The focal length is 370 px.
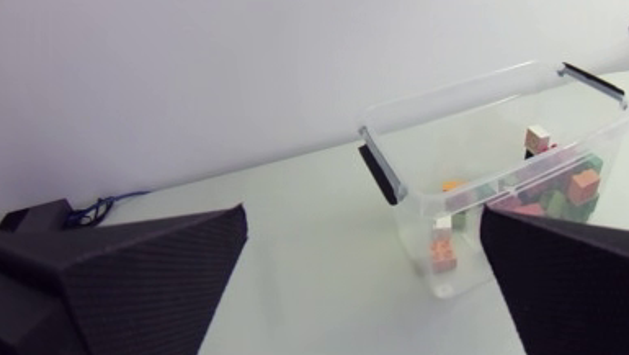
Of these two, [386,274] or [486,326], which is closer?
[486,326]

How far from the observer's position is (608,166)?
1.043ft

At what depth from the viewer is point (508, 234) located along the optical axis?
86 millimetres

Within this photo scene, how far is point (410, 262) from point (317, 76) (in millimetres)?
366

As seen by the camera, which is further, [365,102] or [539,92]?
[365,102]

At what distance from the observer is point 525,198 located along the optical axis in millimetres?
301

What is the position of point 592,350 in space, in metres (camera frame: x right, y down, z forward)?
(0.050, 0.036, 0.050)

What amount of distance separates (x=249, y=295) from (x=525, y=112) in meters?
0.442

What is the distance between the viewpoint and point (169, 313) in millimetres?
70

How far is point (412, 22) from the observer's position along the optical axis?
598 mm

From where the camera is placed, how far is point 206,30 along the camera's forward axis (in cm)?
57.2

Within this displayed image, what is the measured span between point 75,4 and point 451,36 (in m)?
0.703

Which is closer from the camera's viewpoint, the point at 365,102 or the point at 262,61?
the point at 262,61

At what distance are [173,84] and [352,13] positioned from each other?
13.38 inches

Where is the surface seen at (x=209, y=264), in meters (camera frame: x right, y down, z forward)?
(-0.025, 0.021, 0.086)

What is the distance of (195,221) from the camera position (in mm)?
82

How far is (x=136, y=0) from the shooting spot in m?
0.526

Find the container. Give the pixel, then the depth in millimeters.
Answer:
[419,133], 429 millimeters
